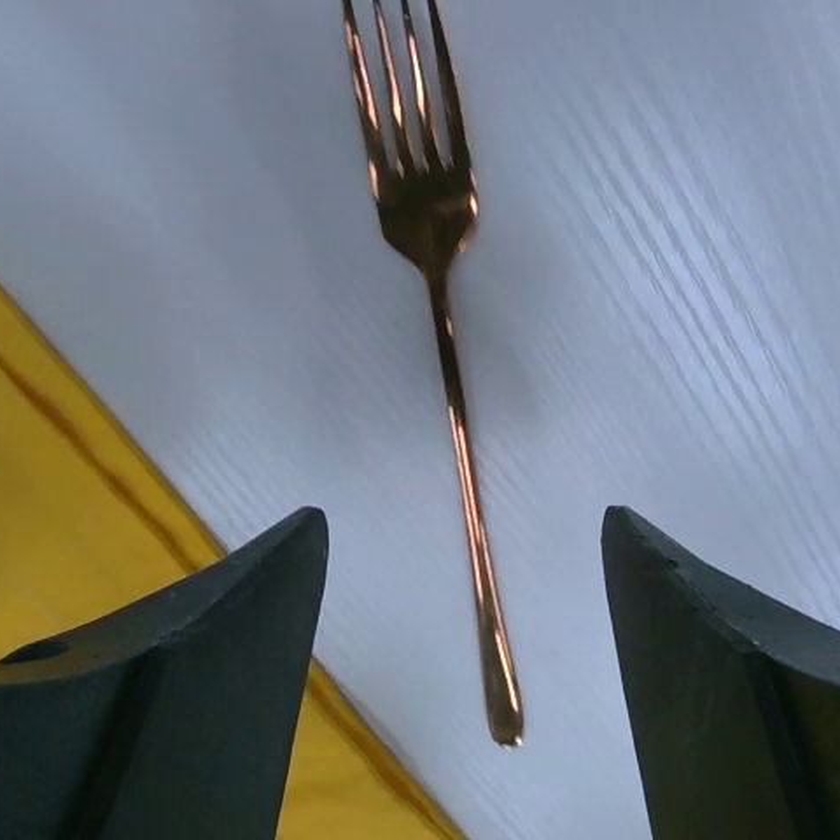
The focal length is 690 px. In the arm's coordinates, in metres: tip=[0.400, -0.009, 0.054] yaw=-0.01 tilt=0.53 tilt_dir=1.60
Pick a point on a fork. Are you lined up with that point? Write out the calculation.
Fork: at (422, 191)
Spot straight below the gripper: (466, 456)
Error right in the image: about -0.011 m
Error up in the image: about 0.067 m
Image right, in the arm's axes = (cos(yaw), sin(yaw)) = (cos(-0.01), sin(-0.01)) = (1.000, -0.010)
Image up, in the arm's axes = (-sin(yaw), cos(yaw)) = (0.010, 1.000)
Move = error right * image right + error up * image up = -0.011 * (1.000, -0.010) + 0.067 * (0.010, 1.000) = (-0.010, 0.067) m
New position = tip + move = (0.400, -0.009) + (-0.010, 0.067) = (0.390, 0.058) m
Length of the move = sqrt((-0.010)^2 + 0.067^2) = 0.068 m
Lined up (within 0.02 m)? 0.068 >= 0.02, so no
